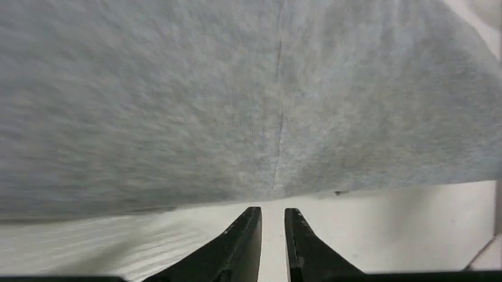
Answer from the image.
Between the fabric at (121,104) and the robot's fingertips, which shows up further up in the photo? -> the fabric at (121,104)
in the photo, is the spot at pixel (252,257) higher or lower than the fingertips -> lower
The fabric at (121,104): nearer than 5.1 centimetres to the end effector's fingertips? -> no
